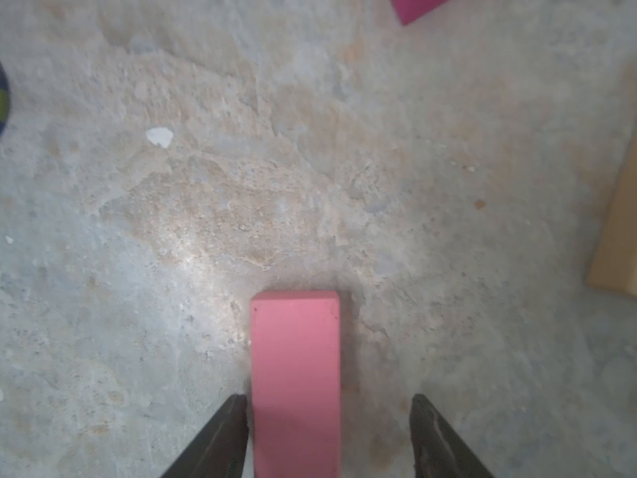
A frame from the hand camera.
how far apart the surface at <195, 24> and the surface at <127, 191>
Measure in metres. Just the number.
0.06
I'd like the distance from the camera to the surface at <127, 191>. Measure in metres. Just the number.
0.10
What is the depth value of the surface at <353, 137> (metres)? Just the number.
0.10
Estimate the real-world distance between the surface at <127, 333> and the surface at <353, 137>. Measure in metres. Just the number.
0.11
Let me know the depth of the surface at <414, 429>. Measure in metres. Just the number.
0.08
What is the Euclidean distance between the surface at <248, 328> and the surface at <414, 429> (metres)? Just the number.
0.07
